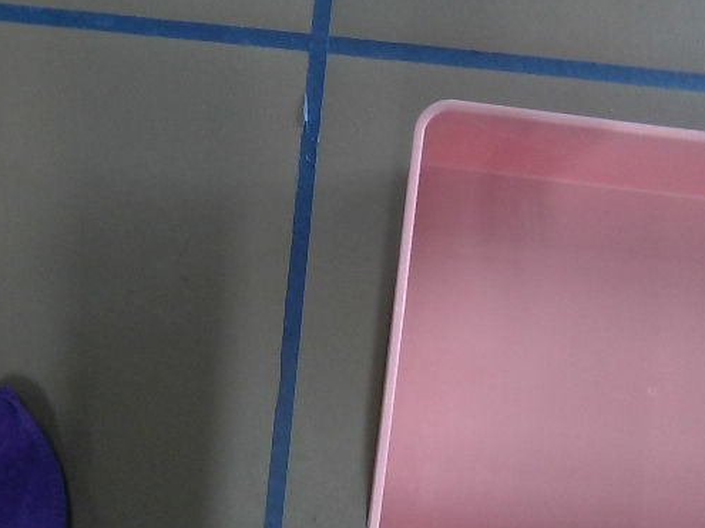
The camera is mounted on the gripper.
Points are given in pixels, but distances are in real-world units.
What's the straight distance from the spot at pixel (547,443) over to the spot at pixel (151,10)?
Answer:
The estimated distance from the spot at pixel (151,10) to the spot at pixel (547,443) is 332mm.
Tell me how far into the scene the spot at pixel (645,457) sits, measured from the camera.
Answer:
The range from the camera to the spot at pixel (645,457) is 376mm.
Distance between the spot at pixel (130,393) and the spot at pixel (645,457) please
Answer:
The direct distance between the spot at pixel (130,393) and the spot at pixel (645,457) works out to 295mm.
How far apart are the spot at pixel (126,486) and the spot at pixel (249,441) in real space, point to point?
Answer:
Taking depth into account, the spot at pixel (126,486) and the spot at pixel (249,441) are 74mm apart.
